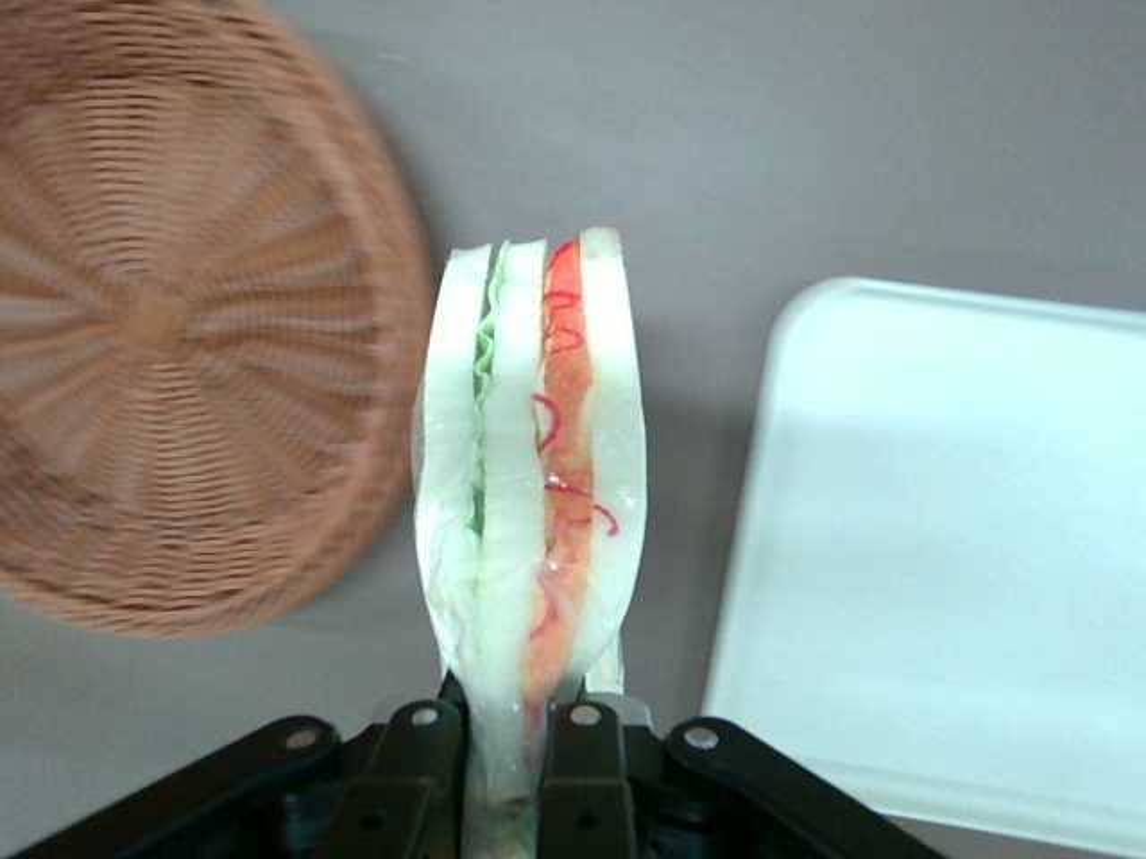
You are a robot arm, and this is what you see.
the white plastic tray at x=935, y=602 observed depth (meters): 0.34
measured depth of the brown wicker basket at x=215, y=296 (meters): 0.33
